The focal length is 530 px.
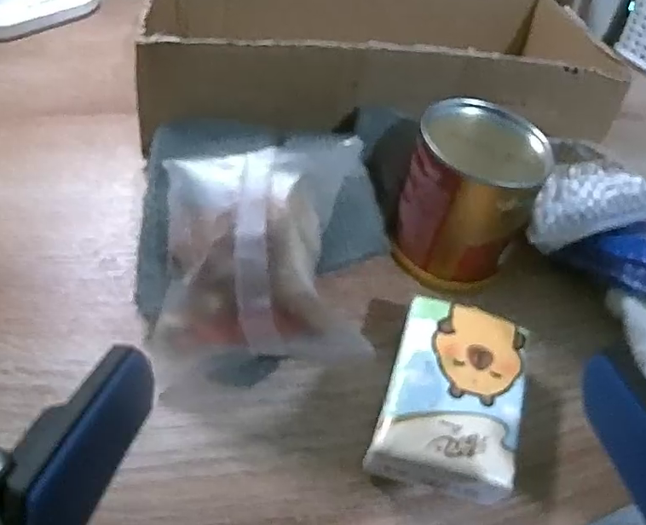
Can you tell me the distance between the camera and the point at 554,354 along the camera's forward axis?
203mm

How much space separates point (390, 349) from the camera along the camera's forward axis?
19.8cm

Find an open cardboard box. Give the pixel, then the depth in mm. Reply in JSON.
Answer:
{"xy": [368, 74], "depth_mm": 219}

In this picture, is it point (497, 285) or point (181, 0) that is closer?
point (497, 285)

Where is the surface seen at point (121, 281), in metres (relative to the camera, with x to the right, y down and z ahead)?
(-0.082, 0.009, 0.200)

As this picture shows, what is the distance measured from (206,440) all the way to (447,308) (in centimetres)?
9.6

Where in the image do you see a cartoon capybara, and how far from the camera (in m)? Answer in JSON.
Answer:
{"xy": [453, 402], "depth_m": 0.158}

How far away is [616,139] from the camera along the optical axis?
12.60 inches

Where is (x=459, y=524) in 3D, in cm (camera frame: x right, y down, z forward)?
(4.4, 8.9, 15.5)

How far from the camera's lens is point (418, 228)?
8.20 inches

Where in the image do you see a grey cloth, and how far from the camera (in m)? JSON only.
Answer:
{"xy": [347, 219], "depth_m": 0.191}

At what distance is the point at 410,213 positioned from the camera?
211 millimetres

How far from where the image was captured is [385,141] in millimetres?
222

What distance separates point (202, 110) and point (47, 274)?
0.324 feet

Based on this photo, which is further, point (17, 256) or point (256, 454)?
point (17, 256)

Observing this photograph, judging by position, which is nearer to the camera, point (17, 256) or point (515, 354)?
point (515, 354)

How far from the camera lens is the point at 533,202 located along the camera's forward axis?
0.19m

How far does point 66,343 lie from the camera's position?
17.9cm

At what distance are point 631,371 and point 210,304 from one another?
120 mm

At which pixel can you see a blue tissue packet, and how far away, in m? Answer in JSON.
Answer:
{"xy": [641, 257], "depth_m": 0.185}

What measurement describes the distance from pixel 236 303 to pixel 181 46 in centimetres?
10.9
